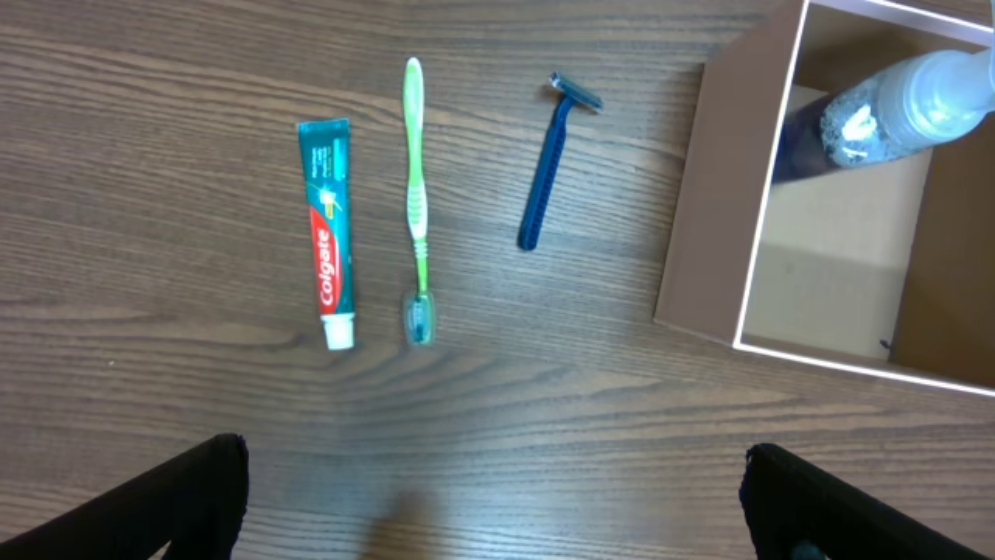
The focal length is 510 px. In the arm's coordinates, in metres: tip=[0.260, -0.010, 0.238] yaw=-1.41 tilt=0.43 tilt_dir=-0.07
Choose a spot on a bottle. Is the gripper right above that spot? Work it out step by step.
Bottle: at (921, 103)
Spot straight below the gripper: (460, 318)
Error right in the image ≈ 0.207 m
Error up in the image ≈ 0.112 m
Image right, in the arm's axes = (cos(yaw), sin(yaw)) = (cos(-1.41), sin(-1.41)) = (0.160, -0.987)
Image up, in the arm's axes = (-sin(yaw), cos(yaw)) = (0.987, 0.160)
Move = error right · image right + error up · image up = 0.207 · (0.160, -0.987) + 0.112 · (0.987, 0.160) = (0.144, -0.186) m
New position = tip + move = (0.260, -0.010) + (0.144, -0.186) = (0.404, -0.196) m
Length of the move = √(0.144² + (-0.186)²) = 0.235 m
Lined up (within 0.02 m)? 0.235 ≥ 0.02, so no
